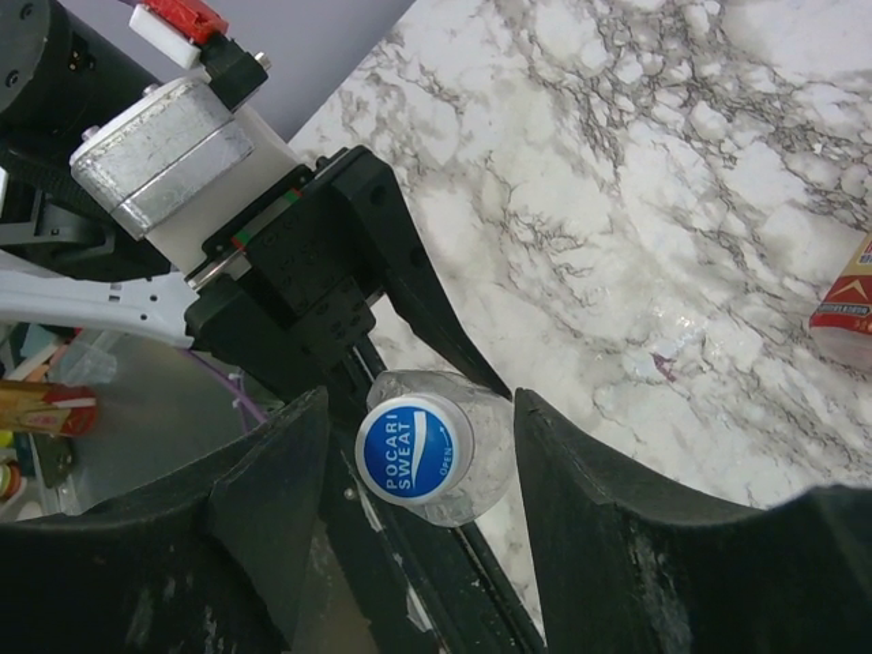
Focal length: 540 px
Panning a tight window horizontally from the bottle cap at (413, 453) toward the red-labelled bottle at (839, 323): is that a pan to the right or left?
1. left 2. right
2.
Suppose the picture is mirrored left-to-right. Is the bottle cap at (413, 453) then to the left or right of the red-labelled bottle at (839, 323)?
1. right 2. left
1.
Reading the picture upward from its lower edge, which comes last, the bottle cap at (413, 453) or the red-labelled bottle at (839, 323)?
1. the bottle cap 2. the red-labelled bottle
2.
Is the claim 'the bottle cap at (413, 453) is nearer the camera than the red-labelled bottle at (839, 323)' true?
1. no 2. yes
2.
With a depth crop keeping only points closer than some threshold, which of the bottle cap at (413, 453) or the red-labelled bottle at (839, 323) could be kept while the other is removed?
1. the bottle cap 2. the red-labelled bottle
1.
